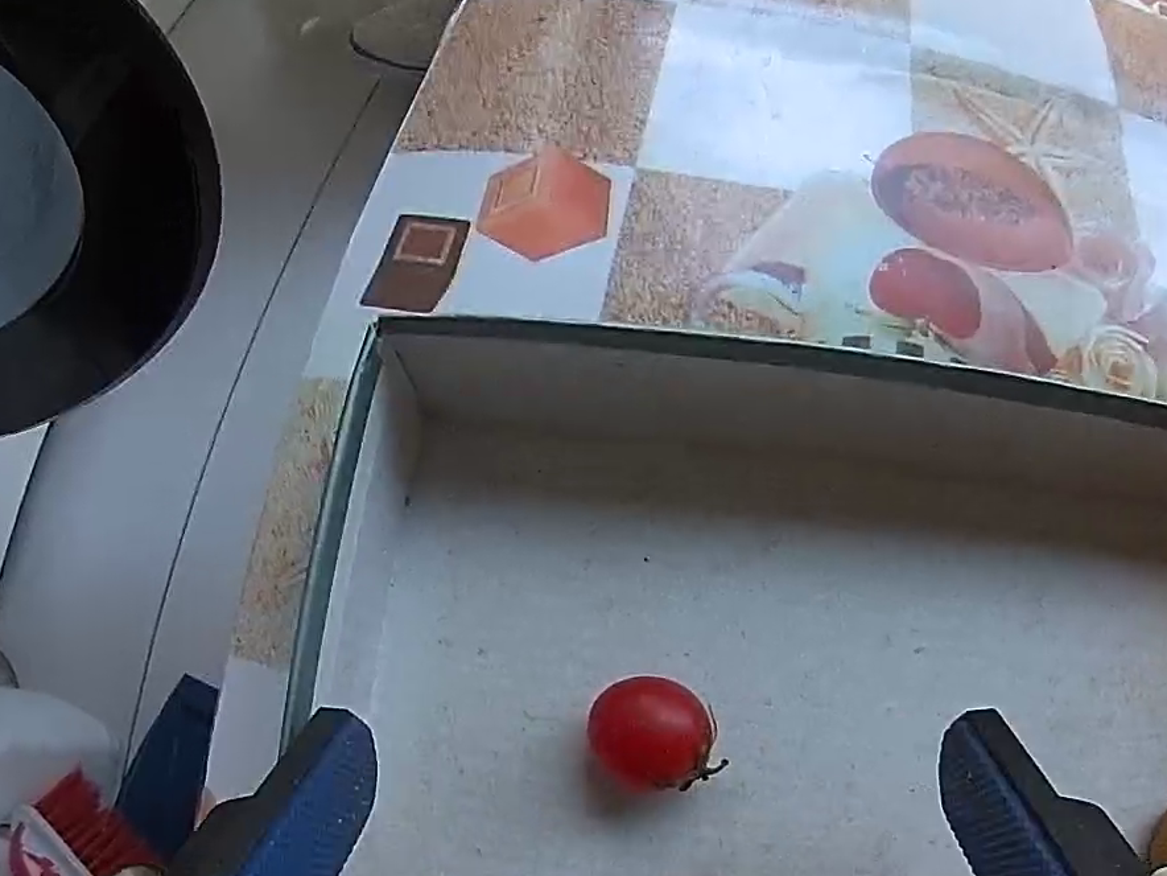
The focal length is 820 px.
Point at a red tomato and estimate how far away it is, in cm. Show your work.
Pixel: (652, 728)
Opposite edges: (592, 748), (713, 720)
Apparent size = √((713 − 592)² + (748 − 720)²) = 124 px
True size ≈ 2.1 cm
Distance from the camera = focal length × true size ÷ apparent size = 820 × 2.1 ÷ 124 = 13.9 cm
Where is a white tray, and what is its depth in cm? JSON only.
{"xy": [865, 550], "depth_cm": 15.5}
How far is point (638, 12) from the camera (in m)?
0.198
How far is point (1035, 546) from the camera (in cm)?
15.6
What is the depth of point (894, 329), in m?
0.172
